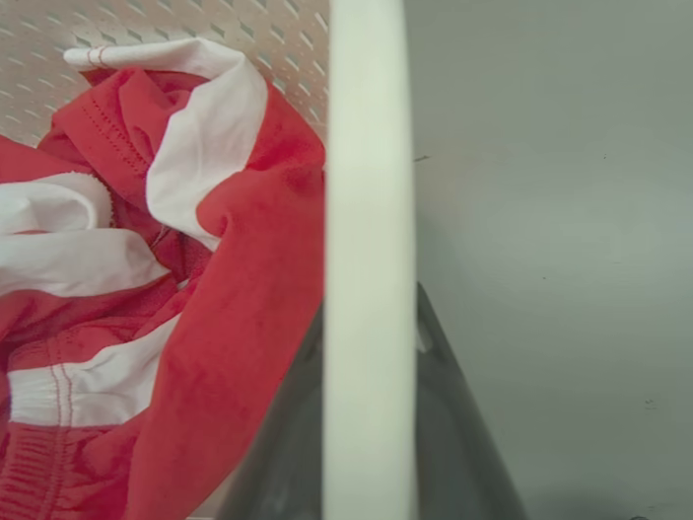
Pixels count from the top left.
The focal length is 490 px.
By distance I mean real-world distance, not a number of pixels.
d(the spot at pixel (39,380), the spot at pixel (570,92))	0.279 m.
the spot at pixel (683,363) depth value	0.242 m.
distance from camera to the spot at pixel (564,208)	0.260 m.
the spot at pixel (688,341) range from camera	0.240 m.
